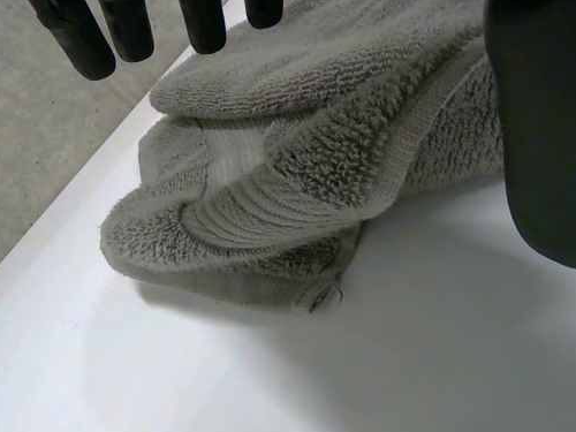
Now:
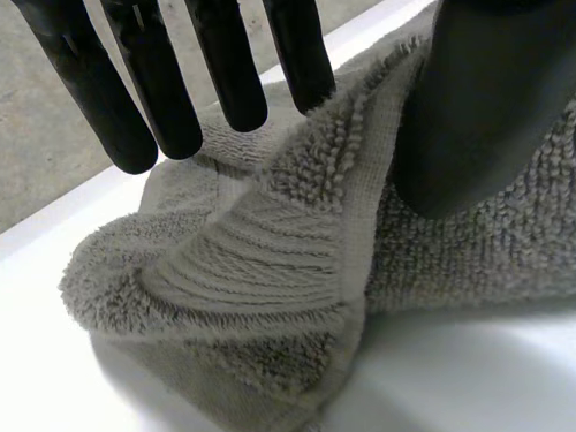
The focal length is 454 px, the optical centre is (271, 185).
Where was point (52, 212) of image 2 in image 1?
[58, 209]
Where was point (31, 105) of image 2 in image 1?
[2, 116]
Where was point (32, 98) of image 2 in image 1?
[1, 109]
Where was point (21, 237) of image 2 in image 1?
[39, 239]
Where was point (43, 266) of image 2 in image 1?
[73, 255]
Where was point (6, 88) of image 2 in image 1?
out of view
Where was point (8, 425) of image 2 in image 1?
[104, 373]
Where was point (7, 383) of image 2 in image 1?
[87, 347]
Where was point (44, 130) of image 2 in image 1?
[22, 137]
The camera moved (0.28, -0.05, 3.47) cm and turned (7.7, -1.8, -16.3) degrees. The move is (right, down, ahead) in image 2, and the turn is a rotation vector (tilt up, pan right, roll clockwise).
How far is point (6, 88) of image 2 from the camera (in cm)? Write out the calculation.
Same point in image 1: out of view, so can't triangulate
Depth: about 56.3 cm
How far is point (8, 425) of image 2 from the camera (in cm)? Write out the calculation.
Same point in image 1: (104, 373)
Lens distortion: small
Corrected for the turn = (104, 373) rotated by (-7.7, 1.8, 16.3) degrees = (54, 388)
Disparity in x = 54 - 8 = 46 px
Pixels from centre = 54 - 271 = -217 px
Depth = (focal length * move right - pixels from centre * move ahead) / disparity = (454 * 0.28 - (-217) * 3.47) / 46 = (127.12 - (-752.99)) / 46 = 880.11 / 46 = 19.1 cm
